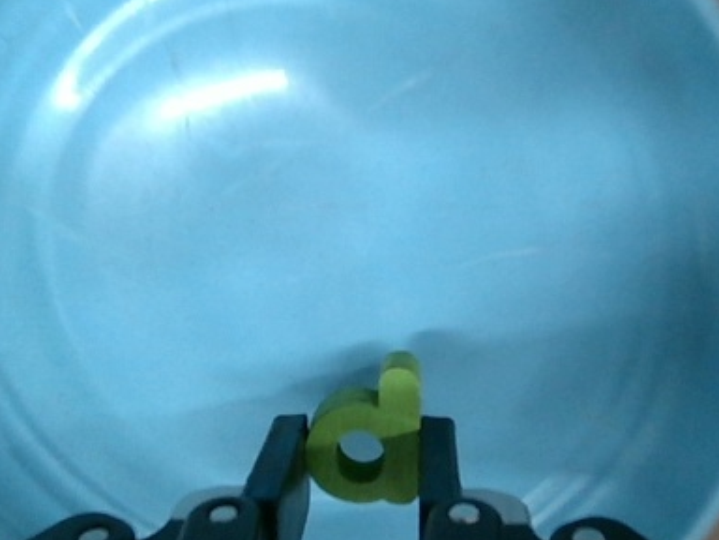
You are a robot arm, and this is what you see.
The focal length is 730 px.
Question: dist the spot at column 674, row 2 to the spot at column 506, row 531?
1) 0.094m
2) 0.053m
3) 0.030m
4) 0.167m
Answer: 1) 0.094m

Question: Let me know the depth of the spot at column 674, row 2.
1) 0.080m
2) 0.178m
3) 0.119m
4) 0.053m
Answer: 3) 0.119m

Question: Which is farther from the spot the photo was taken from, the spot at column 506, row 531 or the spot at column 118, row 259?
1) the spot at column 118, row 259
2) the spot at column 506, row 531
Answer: 1) the spot at column 118, row 259

